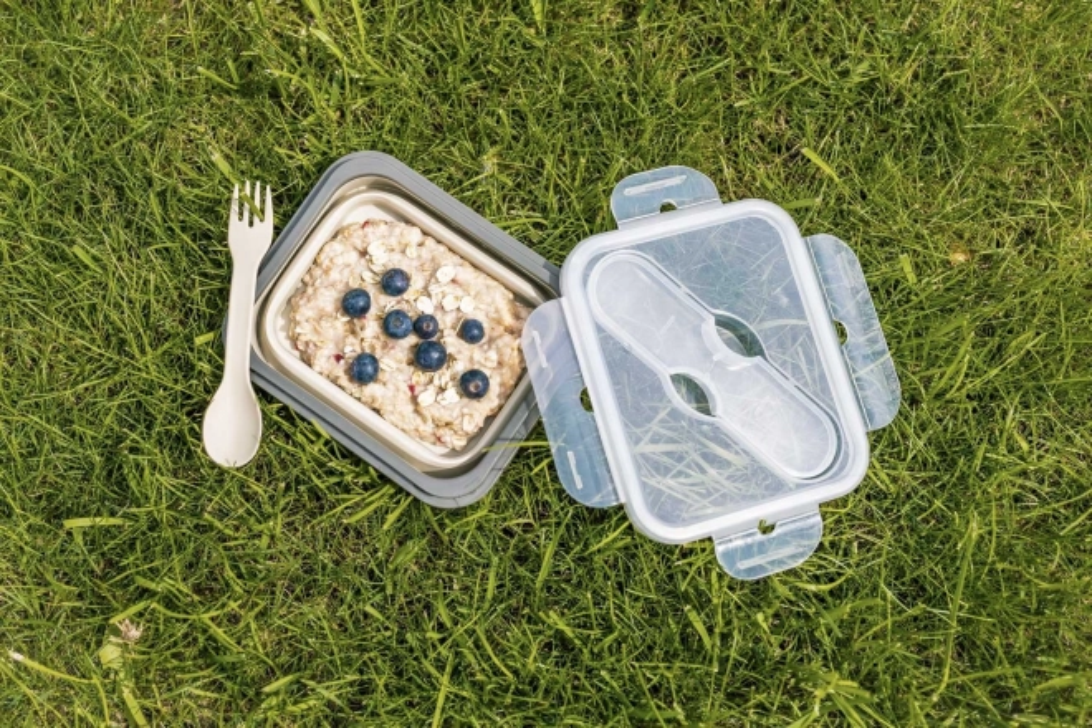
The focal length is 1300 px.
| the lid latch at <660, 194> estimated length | 5.6 cm. |
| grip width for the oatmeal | 9.4 cm. |
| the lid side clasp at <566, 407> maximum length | 10.7 cm. |
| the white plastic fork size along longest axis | 15.3 cm. |
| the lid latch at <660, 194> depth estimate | 69.8 cm. |
